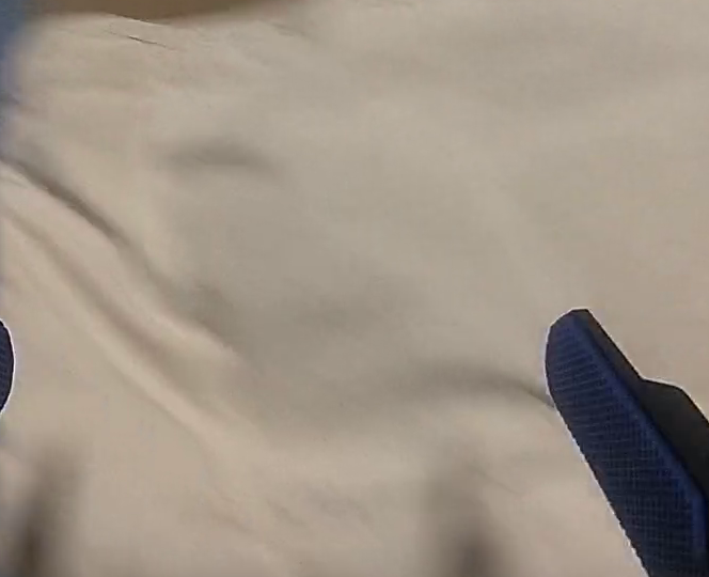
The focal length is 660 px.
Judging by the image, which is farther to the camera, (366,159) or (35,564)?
(366,159)

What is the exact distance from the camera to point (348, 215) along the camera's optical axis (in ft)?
0.719

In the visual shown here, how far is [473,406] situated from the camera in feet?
0.661

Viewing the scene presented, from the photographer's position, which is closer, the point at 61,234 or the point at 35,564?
the point at 35,564

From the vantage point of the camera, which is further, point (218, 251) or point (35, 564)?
point (218, 251)

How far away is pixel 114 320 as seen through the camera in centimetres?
21.7

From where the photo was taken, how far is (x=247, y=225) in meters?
0.222

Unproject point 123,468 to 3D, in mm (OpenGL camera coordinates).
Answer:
(-69, -58, -193)

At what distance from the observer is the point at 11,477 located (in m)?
0.187

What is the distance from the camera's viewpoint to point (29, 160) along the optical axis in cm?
22.5

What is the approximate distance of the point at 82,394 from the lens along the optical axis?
0.204m

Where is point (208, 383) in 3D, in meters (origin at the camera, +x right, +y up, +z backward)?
(-0.047, -0.032, -0.213)

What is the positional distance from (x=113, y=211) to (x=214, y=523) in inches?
4.48

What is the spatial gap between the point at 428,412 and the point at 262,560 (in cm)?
6.8

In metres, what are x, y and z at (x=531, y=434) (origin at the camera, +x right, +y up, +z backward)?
(0.055, -0.047, -0.200)

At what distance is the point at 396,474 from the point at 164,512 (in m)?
0.070

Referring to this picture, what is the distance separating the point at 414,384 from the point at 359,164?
76mm

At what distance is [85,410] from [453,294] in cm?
12.3

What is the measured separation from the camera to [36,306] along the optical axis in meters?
0.215

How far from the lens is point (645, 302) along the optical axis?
0.207m

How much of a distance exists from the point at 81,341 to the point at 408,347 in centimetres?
10.8
